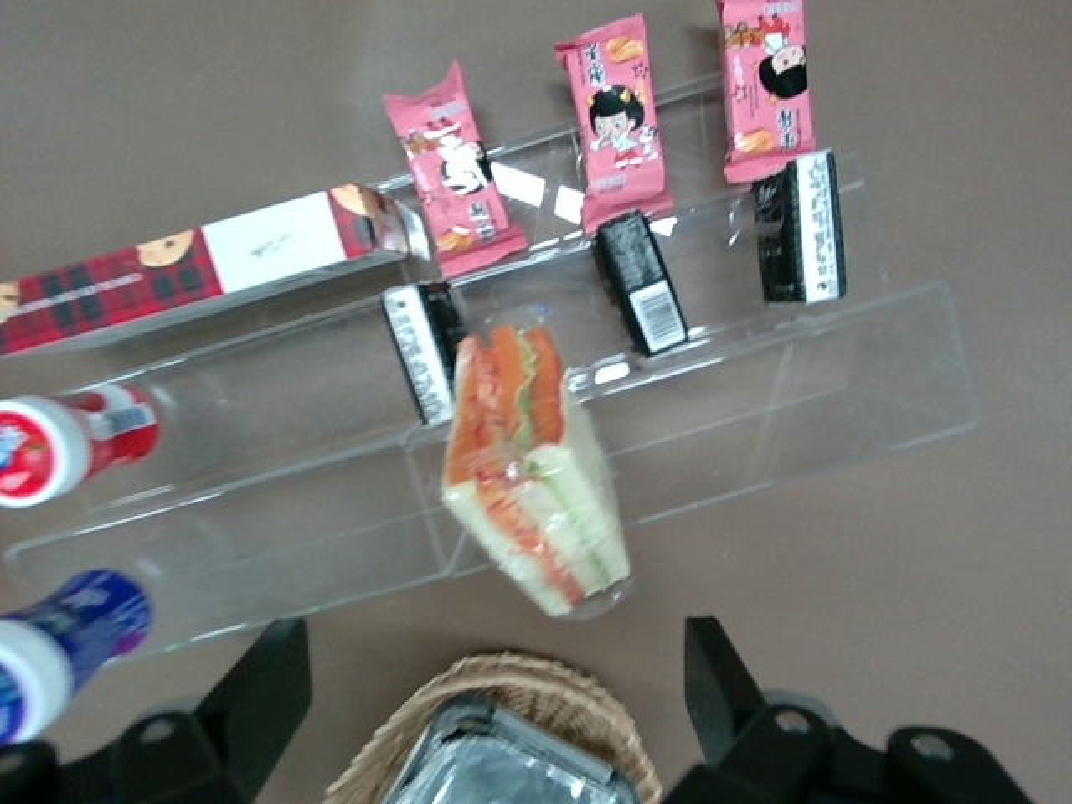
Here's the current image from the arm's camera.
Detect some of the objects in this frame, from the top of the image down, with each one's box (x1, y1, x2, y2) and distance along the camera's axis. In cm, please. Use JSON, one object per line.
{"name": "pink snack packet", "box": [717, 0, 816, 183], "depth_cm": 38.9}
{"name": "pink snack packet", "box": [556, 13, 673, 233], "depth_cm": 38.8}
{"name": "pink snack packet", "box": [384, 62, 528, 278], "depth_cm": 39.7}
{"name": "clear plastic tray", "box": [5, 79, 973, 653], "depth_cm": 49.0}
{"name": "small black package", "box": [752, 151, 846, 303], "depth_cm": 32.4}
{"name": "red plaid cookie box", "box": [0, 184, 425, 357], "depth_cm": 36.1}
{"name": "small black package", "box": [595, 211, 688, 357], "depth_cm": 33.1}
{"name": "small black package", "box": [382, 283, 467, 425], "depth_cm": 33.6}
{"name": "wrapped sandwich", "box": [442, 327, 630, 616], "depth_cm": 23.2}
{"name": "red bottle", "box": [0, 385, 159, 508], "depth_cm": 31.9}
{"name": "blue bottle", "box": [0, 570, 152, 744], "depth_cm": 29.8}
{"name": "wicker basket", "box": [323, 653, 662, 804], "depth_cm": 48.7}
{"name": "small black package", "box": [382, 693, 640, 804], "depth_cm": 44.5}

